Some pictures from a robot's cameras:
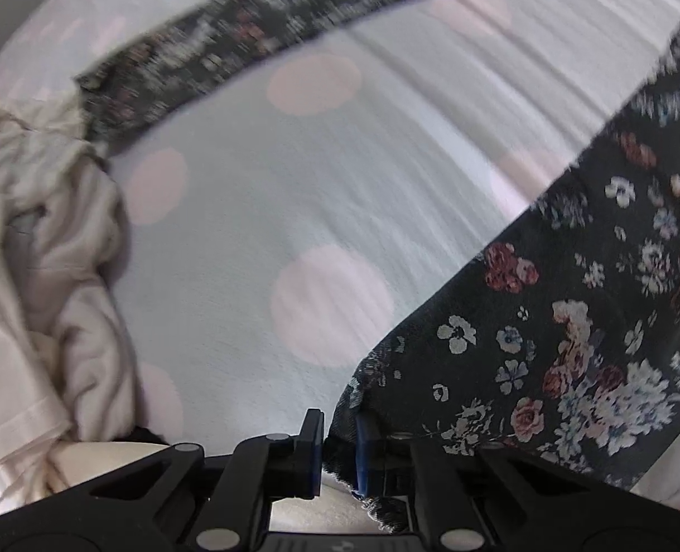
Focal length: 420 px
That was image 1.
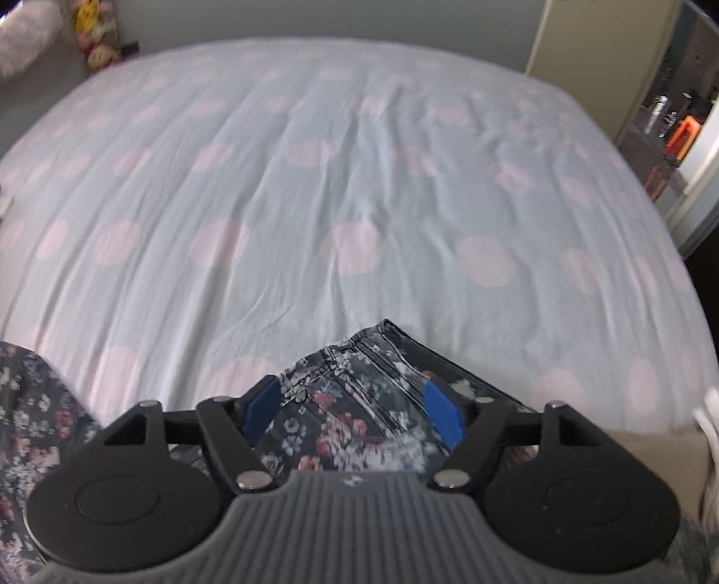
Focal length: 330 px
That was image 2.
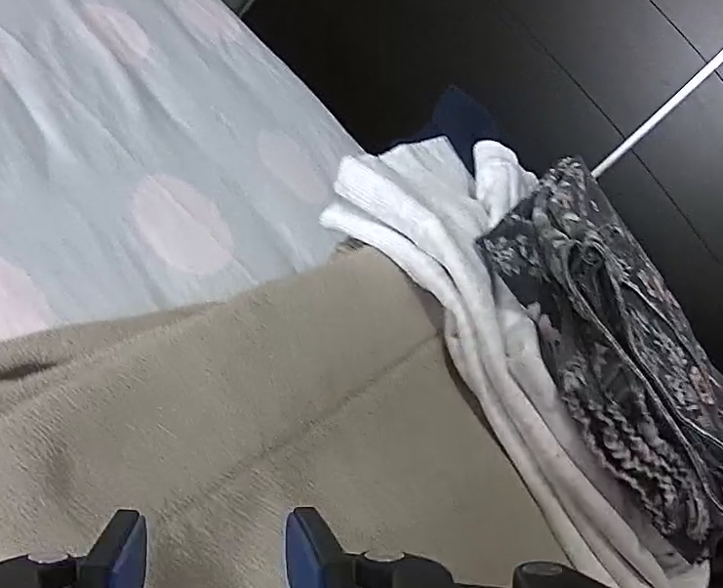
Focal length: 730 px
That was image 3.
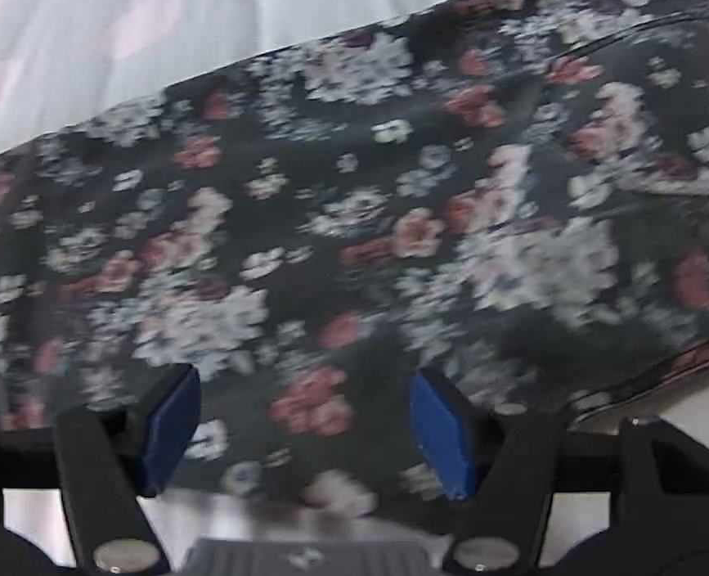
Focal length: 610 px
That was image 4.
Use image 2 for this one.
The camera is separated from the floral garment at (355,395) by 22.9 cm.
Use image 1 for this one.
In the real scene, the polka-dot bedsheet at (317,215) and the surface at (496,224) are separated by 11.1 cm, point to point.
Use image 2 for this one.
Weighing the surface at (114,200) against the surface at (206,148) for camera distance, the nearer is the surface at (114,200).
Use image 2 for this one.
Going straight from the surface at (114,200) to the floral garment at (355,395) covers 41.7 cm.
